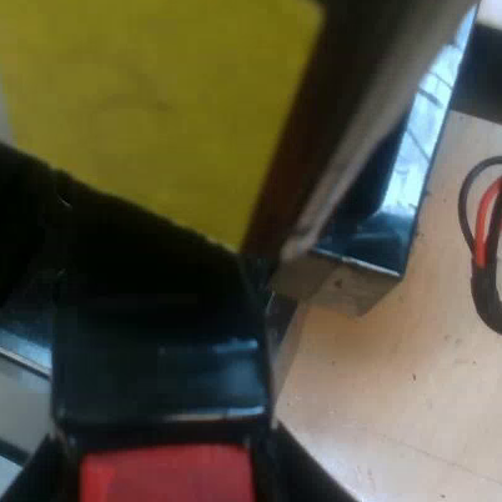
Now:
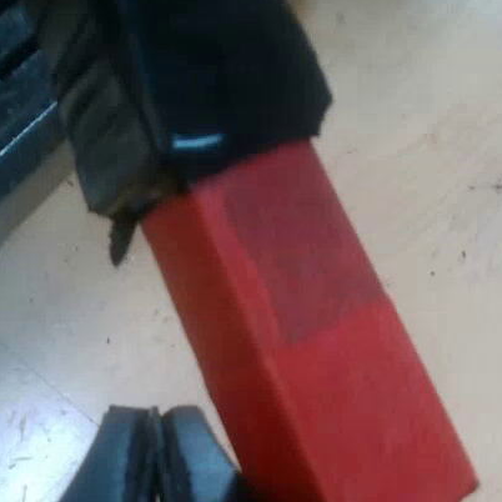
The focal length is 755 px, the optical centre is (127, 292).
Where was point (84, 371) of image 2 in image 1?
[417, 412]
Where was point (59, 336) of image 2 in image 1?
[383, 387]
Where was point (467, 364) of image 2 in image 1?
out of view
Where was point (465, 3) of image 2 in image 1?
out of view
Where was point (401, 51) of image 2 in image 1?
out of view
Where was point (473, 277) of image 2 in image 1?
out of view
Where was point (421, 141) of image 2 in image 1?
out of view
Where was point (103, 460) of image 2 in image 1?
on the gripper
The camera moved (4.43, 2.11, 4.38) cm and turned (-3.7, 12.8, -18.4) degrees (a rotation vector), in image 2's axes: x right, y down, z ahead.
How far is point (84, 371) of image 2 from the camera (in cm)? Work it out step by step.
In image 1: (417, 412)
Lens distortion: small
Without the rotation = (417, 412) rotated by (3.7, -12.8, 18.4) degrees = (196, 412)
Parallax in x = 196 − 84 = 112 px
Pixels from centre = 196 − 127 = 69 px
Depth = (focal length × move right − pixels from centre × move ahead) ÷ parallax = (755 × 4.43 − 69 × 4.38) ÷ 112 = (3344.65 − 302.22) ÷ 112 = 3042.43 ÷ 112 = 27.2 cm
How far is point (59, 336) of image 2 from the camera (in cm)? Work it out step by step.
In image 1: (383, 387)
Lens distortion: small
Without the rotation = (383, 387) rotated by (3.7, -12.8, 18.4) degrees = (174, 381)
Parallax in x = 174 − 59 = 115 px
Pixels from centre = 174 − 127 = 47 px
Depth = (focal length × move right − pixels from centre × move ahead) ÷ parallax = (755 × 4.43 − 47 × 4.38) ÷ 115 = (3344.65 − 205.86) ÷ 115 = 3138.79 ÷ 115 = 27.3 cm
